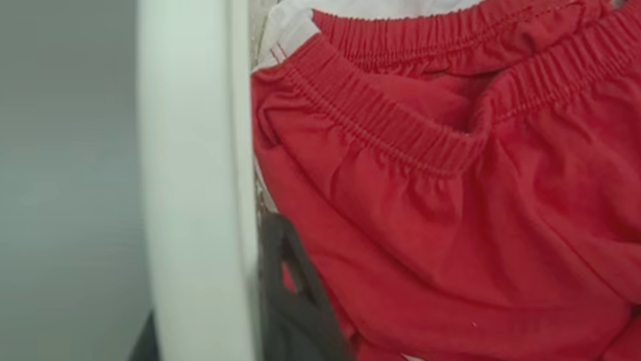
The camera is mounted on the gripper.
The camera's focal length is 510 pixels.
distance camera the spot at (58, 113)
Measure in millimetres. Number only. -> 206
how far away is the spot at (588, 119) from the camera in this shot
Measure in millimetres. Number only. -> 185
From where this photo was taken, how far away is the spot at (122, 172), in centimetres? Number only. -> 21.0
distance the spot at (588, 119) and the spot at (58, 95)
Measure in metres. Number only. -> 0.203
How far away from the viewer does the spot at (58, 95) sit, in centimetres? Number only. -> 20.7
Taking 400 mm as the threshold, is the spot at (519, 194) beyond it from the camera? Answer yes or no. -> No
